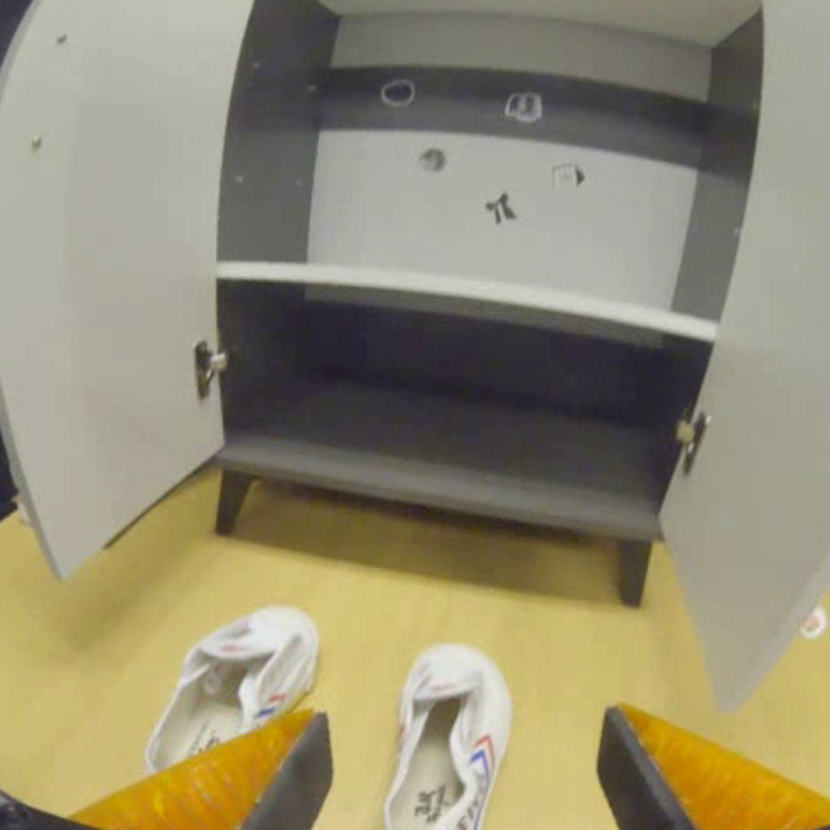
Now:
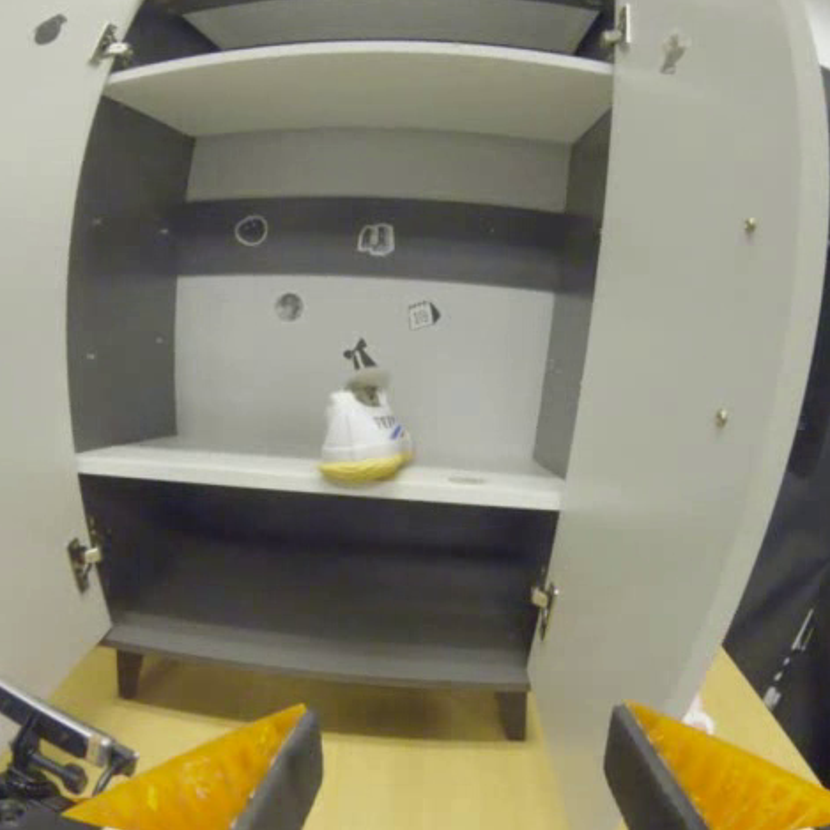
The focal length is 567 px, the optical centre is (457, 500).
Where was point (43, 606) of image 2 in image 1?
[158, 412]
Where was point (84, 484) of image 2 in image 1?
[221, 290]
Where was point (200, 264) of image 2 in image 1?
[345, 120]
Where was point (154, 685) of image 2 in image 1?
[254, 520]
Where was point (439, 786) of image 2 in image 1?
[549, 639]
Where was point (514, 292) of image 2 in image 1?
[657, 165]
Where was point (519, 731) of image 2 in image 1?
[636, 596]
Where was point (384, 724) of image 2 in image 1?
[496, 572]
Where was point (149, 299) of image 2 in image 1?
[291, 147]
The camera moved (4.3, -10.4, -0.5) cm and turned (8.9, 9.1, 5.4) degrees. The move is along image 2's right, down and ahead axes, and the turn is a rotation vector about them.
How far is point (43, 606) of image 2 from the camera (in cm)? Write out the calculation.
Same point in image 1: (158, 412)
Lens distortion: too large to triangulate
Estimated depth ≈ 40.3 cm
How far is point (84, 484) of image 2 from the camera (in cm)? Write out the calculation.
Same point in image 1: (221, 290)
Lens distortion: too large to triangulate
Estimated depth ≈ 47.2 cm
